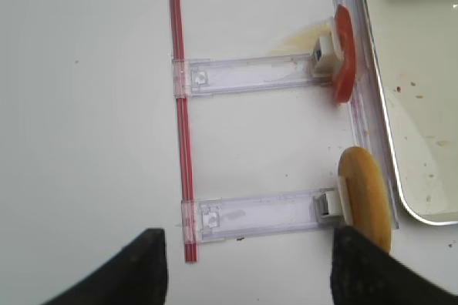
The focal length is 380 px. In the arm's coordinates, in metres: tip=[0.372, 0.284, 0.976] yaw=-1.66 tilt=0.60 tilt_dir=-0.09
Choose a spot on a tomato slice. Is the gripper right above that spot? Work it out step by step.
Tomato slice: pixel (343, 81)
Where the gripper would land: (246, 253)
Error right in the image ≈ 0.082 m
Error up in the image ≈ 0.140 m
Image right, in the arm's axes = (cos(yaw), sin(yaw)) = (cos(-1.66), sin(-1.66)) = (-0.089, -0.996)
Image up, in the arm's axes = (-sin(yaw), cos(yaw)) = (0.996, -0.089)
Move = error right × image right + error up × image up = 0.082 × (-0.089, -0.996) + 0.140 × (0.996, -0.089) = (0.132, -0.094) m
New position = tip + move = (0.372, 0.284) + (0.132, -0.094) = (0.504, 0.190) m
Distance to move = √(0.132² + (-0.094)²) = 0.162 m
Lined up (within 0.02 m)? 0.162 ≥ 0.02, so no
